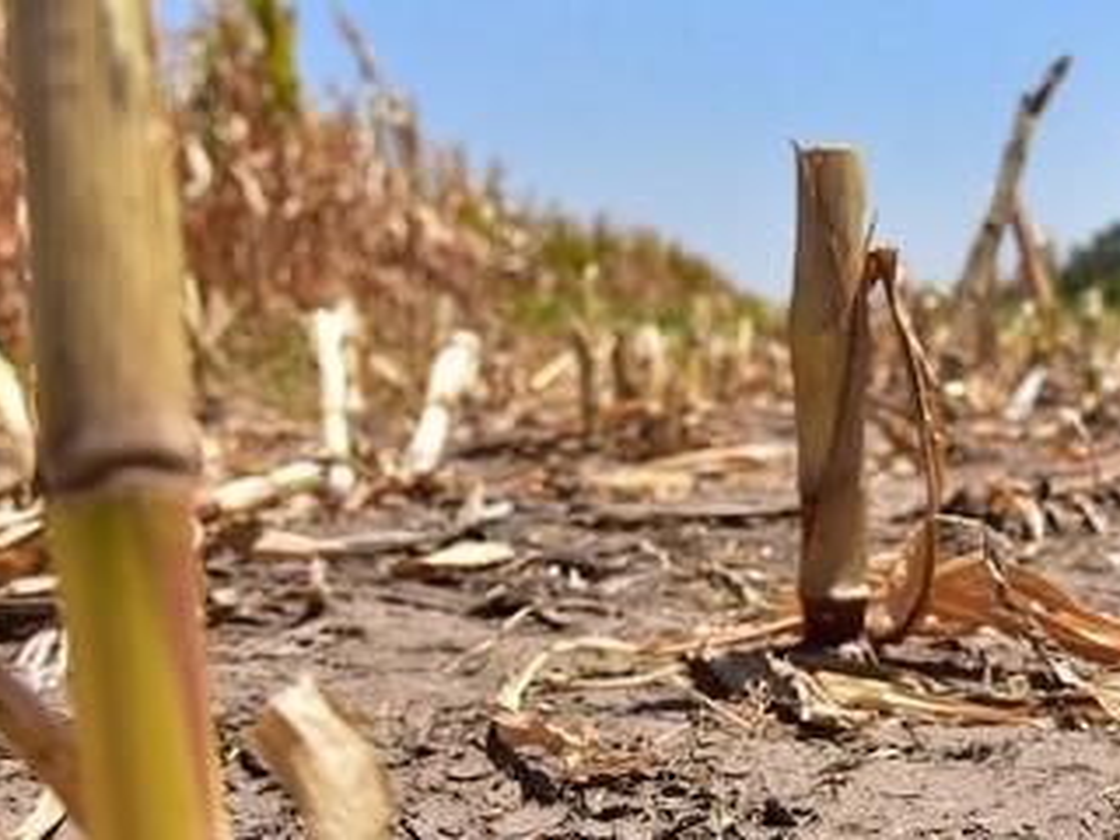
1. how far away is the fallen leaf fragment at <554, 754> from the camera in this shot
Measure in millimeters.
1021 millimeters
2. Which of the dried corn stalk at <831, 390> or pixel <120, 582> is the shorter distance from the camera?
pixel <120, 582>
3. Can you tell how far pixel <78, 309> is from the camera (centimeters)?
62.6 centimeters
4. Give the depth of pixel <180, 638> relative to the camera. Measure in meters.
0.647 meters
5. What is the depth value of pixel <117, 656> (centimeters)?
64.3 centimeters
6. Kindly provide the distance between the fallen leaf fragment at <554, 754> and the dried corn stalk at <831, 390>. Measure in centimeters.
17.9 centimeters
